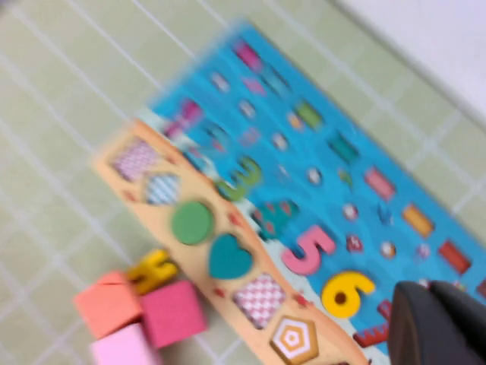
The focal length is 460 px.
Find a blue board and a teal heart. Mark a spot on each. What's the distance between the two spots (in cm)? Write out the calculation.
Blue board: pixel (245, 104), depth ≈ 39.6 cm
Teal heart: pixel (230, 261), depth ≈ 36.4 cm
Gap in the image plane ≈ 13.2 cm
Depth gap = 39.6 − 36.4 = 3.2 cm
Total distance = √(gap in the image plane² + depth gap²) = √(13.2² + 3.2²) = 13.6 cm
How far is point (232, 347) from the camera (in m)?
0.350
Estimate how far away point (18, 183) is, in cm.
38.9
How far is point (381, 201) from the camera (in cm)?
37.1
